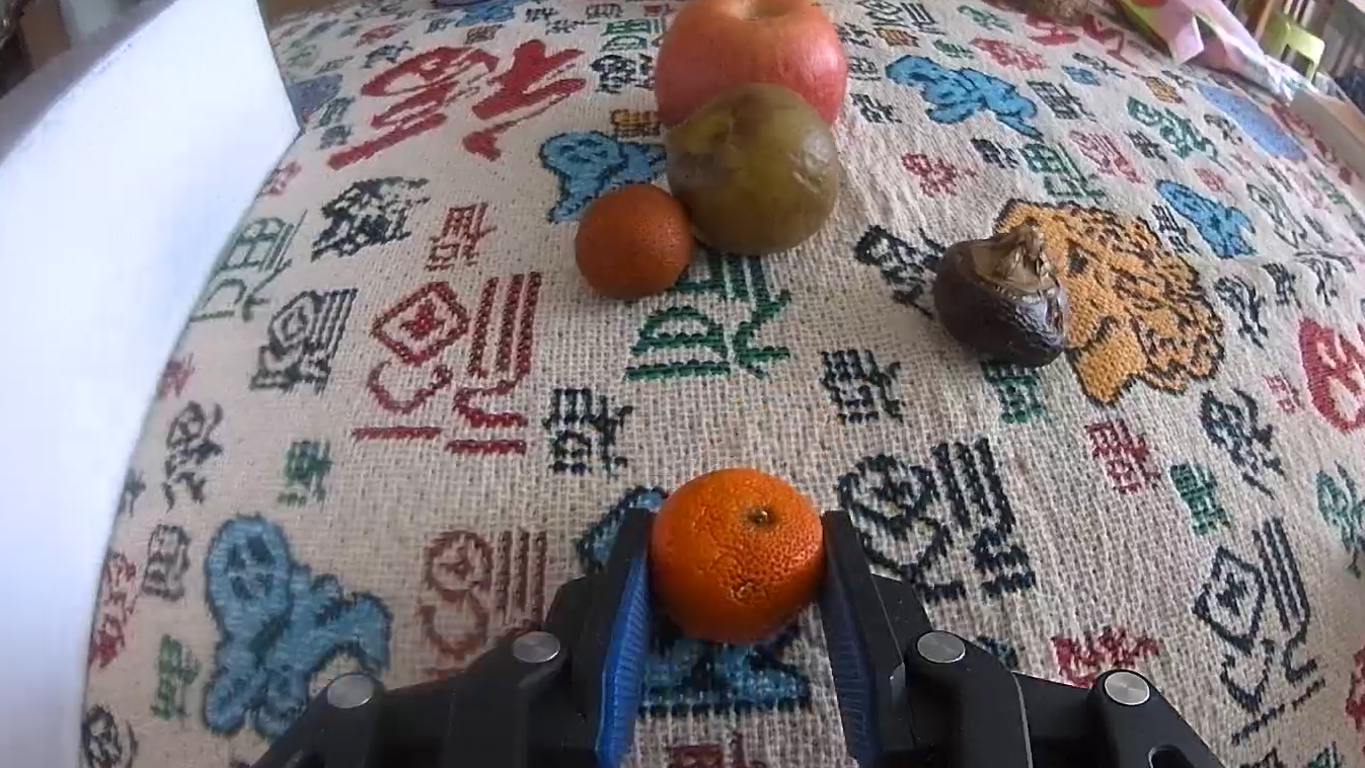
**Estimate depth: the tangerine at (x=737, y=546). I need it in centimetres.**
It's roughly 10.2 centimeters from the lens.

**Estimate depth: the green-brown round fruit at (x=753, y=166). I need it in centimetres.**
It's roughly 15.5 centimeters from the lens.

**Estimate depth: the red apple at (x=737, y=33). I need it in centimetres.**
It's roughly 18.0 centimeters from the lens.

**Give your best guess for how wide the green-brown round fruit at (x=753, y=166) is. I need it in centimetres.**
4.5 centimeters

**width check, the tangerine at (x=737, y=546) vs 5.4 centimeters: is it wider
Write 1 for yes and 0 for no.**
0

